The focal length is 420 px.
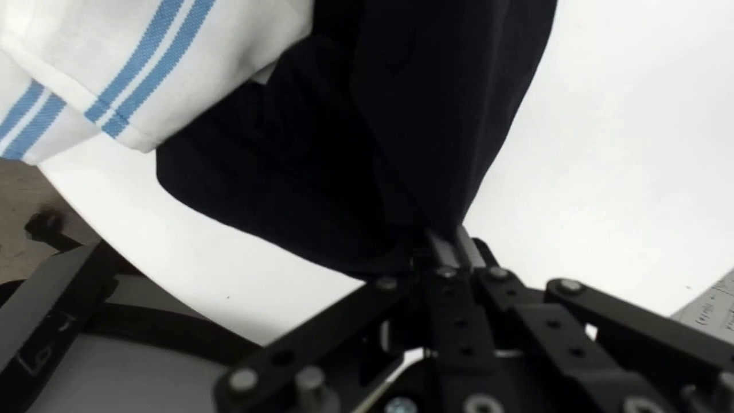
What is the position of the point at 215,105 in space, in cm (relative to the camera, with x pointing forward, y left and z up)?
(27.6, 10.1, 6.8)

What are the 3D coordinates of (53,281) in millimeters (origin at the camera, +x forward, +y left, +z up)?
(513, 385, -89)

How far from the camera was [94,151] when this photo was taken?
0.961ft

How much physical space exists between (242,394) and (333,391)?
0.02 meters

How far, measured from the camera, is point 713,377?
9.3 cm

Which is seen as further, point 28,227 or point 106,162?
point 28,227

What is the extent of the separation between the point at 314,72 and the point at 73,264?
473 mm

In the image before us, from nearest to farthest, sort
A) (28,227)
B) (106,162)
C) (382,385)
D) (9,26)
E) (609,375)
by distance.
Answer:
(609,375) < (382,385) < (9,26) < (106,162) < (28,227)

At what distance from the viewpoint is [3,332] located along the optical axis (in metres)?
0.43

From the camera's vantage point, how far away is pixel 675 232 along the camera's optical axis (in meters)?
0.46

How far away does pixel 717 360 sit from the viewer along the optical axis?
0.09 meters

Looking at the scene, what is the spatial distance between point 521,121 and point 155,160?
298 mm

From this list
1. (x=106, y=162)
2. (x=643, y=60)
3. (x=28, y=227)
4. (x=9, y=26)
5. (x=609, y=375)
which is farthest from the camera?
(x=28, y=227)

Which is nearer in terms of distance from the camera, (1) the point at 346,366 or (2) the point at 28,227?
(1) the point at 346,366

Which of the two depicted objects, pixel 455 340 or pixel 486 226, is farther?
pixel 486 226

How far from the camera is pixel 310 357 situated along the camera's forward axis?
9.1 cm

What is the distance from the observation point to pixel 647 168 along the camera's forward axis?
0.42 m

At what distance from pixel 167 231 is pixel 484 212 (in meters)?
0.27

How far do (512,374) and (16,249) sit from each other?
121.8 cm

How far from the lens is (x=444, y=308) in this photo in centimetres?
10.5

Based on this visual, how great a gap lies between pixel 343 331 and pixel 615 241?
43.6 cm

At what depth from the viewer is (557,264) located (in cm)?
43.4

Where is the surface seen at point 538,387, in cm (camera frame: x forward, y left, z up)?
(8.8, -3.5, -3.7)
